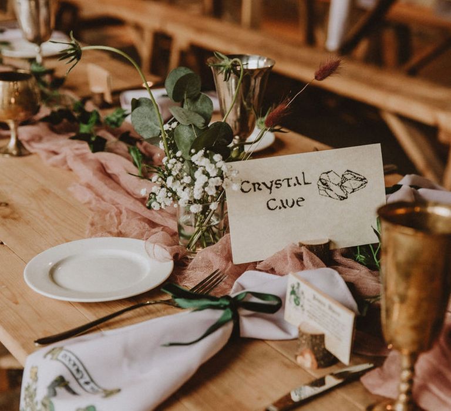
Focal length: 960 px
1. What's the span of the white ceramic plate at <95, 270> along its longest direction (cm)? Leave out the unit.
16.6
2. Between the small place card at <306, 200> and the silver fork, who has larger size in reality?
silver fork
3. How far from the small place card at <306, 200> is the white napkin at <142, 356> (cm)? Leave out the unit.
27.7
